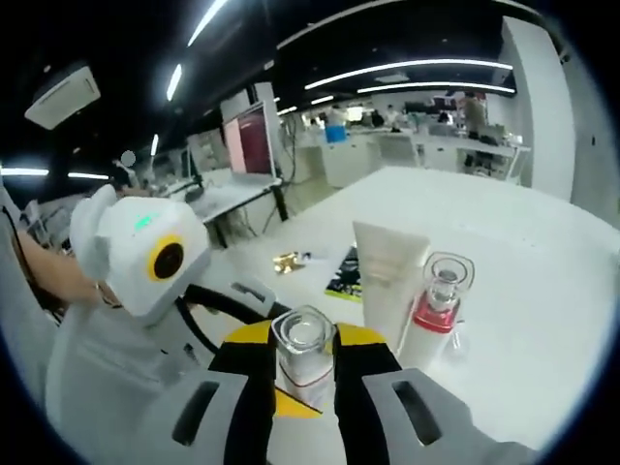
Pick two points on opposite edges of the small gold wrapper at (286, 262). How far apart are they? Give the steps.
True size: about 5.6 cm
Opposite edges: (274, 267), (298, 259)
Apparent size = sqrt((298 - 274)^2 + (267 - 259)^2) = 25 px
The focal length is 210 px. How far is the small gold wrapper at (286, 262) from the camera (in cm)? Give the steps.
Distance = focal length * true size / apparent size = 210 * 5.6 / 25 = 47.0 cm
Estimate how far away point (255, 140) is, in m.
0.57
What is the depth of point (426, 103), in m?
3.46
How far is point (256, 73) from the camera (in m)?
0.36
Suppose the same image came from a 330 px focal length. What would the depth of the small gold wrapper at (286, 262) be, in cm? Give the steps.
Distance = focal length * true size / apparent size = 330 * 5.6 / 25 = 73.9 cm
